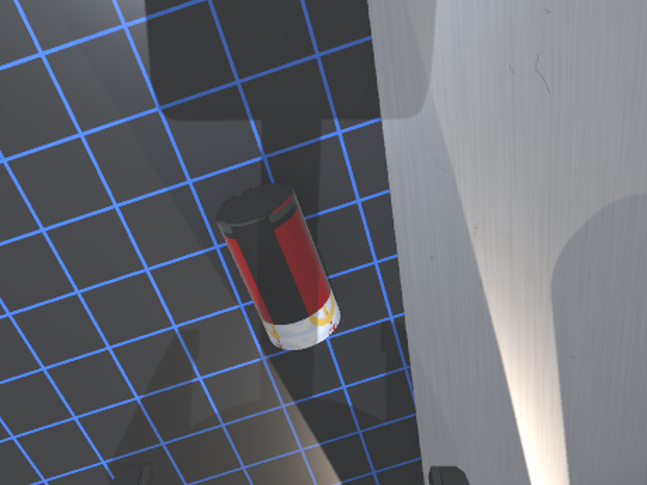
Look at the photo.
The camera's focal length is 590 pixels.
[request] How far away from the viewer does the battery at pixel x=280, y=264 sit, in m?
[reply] 0.179m
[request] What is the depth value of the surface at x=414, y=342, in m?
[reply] 0.233m
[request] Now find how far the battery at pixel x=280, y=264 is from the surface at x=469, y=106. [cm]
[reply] 8.0cm
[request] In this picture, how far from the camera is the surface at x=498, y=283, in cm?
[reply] 22.6cm
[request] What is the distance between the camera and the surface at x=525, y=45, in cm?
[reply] 18.5cm
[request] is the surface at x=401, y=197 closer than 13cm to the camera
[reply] nope
